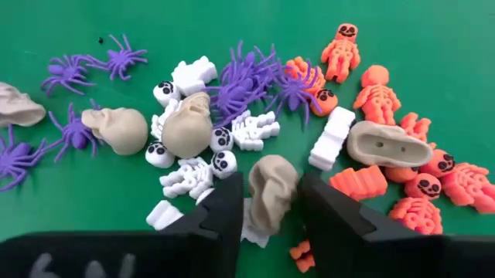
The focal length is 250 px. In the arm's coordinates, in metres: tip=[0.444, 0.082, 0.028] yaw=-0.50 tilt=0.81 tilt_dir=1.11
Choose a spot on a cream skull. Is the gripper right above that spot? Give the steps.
Cream skull: pixel (272, 185)
Going straight down, the gripper lands at: (272, 181)
Gap right in the picture ≈ -0.001 m
Gap up in the picture ≈ -0.003 m
Picture right, in the arm's axes = (cos(yaw), sin(yaw)) = (cos(-0.50), sin(-0.50)) = (0.878, -0.479)
Picture up, in the arm's axes = (-sin(yaw), cos(yaw)) = (0.479, 0.878)
Move = gap right × picture right + gap up × picture up = -0.001 × (0.878, -0.479) + (-0.003) × (0.479, 0.878) = (-0.002, -0.002) m
Target = tip + move = (0.444, 0.082) + (-0.002, -0.002) = (0.442, 0.080) m
Distance to move = √((-0.002)² + (-0.002)²) = 0.003 m
Lined up (within 0.02 m)? 0.003 < 0.02, so yes
